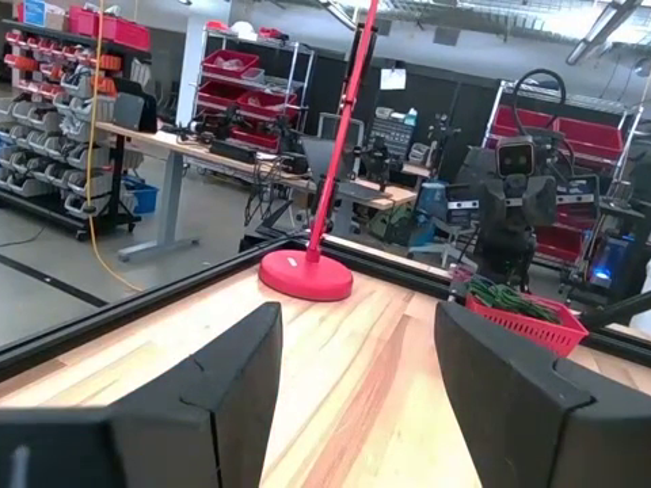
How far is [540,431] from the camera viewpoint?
6.5 centimetres

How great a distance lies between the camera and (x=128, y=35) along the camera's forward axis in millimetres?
2650

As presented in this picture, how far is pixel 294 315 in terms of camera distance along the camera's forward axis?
57.2cm

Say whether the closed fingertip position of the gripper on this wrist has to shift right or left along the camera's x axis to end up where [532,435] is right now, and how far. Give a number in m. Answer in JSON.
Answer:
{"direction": "right", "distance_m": 0.022}

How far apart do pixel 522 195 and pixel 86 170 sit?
2.834 meters

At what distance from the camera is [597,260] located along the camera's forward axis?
11.923ft

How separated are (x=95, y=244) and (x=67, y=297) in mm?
774

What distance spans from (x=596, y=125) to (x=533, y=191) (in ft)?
14.285

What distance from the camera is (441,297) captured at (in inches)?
29.61

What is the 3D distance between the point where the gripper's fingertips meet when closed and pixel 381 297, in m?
0.598

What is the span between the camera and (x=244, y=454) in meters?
0.073

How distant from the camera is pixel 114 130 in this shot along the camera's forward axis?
2.495 m

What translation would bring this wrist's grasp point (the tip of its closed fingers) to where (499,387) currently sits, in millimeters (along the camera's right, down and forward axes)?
(21, 5, -34)

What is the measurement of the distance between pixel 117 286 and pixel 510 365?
8.519 ft

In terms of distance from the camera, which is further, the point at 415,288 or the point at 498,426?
the point at 415,288

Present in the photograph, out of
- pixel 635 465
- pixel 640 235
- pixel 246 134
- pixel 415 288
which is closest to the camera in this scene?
pixel 635 465

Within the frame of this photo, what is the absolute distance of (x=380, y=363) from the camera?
499mm

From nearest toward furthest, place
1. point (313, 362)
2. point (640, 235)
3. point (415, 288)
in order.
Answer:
point (313, 362) < point (415, 288) < point (640, 235)

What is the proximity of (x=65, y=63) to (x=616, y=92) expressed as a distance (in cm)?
496.1

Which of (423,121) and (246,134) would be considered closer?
(246,134)

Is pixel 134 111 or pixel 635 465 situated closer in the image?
pixel 635 465

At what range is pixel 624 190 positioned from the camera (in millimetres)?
3684

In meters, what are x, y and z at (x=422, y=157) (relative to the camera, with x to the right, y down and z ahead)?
(1.056, -0.937, 4.804)

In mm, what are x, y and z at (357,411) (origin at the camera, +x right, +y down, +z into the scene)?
(30, 156, 408)

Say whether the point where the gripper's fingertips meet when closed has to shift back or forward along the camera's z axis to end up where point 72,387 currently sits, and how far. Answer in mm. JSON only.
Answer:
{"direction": "forward", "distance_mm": 247}

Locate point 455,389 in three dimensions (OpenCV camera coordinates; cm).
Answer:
(2.8, 3.1, 9.4)

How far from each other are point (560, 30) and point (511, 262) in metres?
5.025
